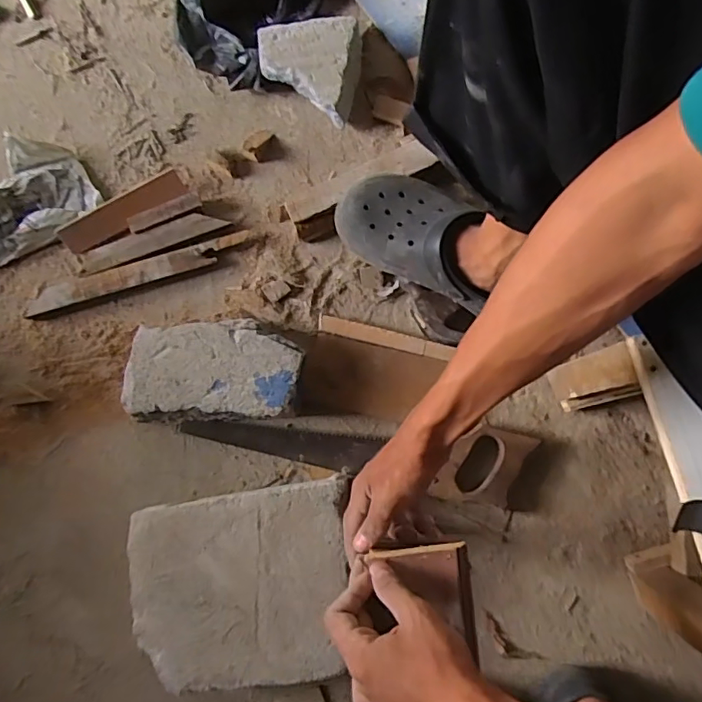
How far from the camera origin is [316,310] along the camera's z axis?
68.2 centimetres

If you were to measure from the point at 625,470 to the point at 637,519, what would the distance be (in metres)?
0.058

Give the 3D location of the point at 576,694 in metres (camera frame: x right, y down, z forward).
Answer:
(0.237, 0.361, 0.553)

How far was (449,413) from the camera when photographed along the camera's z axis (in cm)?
41.4

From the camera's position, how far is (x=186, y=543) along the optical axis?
587 millimetres

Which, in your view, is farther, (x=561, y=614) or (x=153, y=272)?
(x=153, y=272)

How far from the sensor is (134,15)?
29.94 inches

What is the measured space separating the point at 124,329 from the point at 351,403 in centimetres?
31.6

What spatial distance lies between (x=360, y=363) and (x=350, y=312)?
7.1cm

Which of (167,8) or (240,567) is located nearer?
(240,567)

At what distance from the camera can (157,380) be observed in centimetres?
61.2

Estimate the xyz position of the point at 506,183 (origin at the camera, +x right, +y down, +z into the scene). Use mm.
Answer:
(131, -141, 442)

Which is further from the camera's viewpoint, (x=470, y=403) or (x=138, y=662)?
(x=138, y=662)

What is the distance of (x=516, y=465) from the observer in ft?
2.051

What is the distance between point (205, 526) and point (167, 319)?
27.5 cm

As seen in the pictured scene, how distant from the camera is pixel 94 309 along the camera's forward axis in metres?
0.700

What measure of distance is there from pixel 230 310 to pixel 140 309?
122mm

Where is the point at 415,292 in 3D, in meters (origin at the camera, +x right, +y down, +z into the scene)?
(0.081, -0.073, 0.654)

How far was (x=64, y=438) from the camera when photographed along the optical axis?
2.243 feet

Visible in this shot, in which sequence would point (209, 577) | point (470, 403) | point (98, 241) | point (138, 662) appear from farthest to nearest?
point (98, 241), point (138, 662), point (209, 577), point (470, 403)

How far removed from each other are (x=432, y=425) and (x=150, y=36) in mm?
707

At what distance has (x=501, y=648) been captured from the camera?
610 millimetres

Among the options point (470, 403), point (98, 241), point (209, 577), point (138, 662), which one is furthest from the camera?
point (98, 241)
